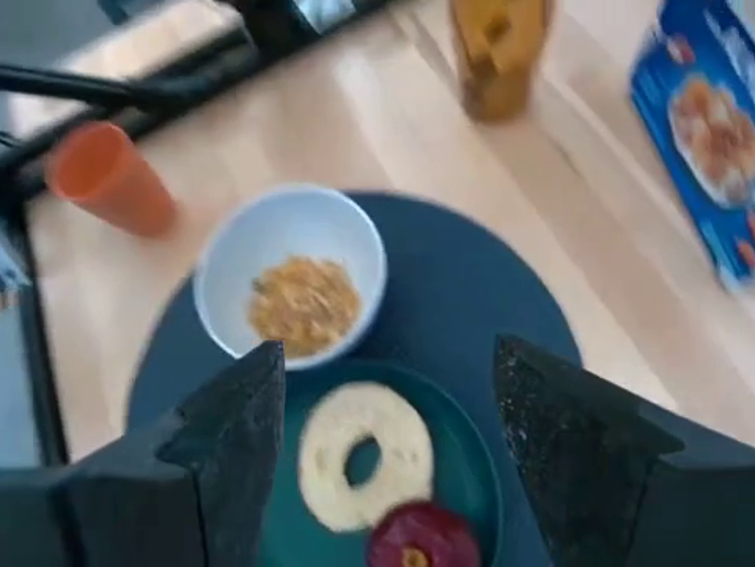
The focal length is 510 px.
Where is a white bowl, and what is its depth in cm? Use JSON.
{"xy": [305, 221], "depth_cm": 44.0}
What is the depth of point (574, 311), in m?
0.403
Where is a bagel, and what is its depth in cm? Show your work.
Location: (360, 411)
Opposite edges: (299, 483), (424, 423)
Size in pixels = sqrt((424 - 299)^2 + (483 - 423)^2) = 139 px
Actual size: about 10.6 cm
Depth = focal length * actual size / size in pixels = 510 * 10.6 / 139 = 38.9 cm
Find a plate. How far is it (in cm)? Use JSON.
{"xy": [301, 544], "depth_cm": 38.0}
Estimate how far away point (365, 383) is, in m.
0.403
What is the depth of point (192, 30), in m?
0.631
